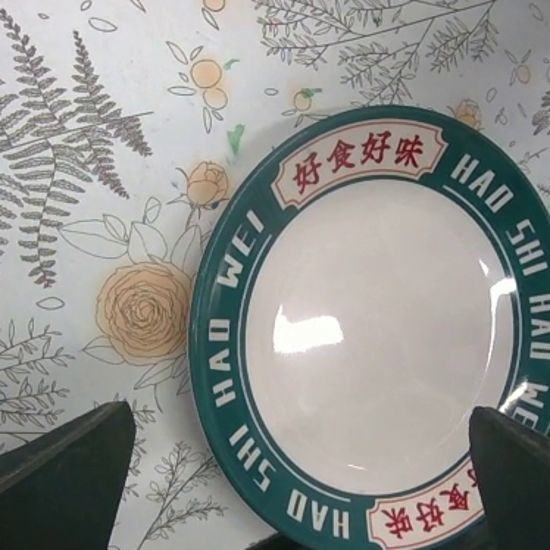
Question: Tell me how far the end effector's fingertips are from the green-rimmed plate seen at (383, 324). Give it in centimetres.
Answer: 14

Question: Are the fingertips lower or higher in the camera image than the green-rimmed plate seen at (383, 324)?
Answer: lower

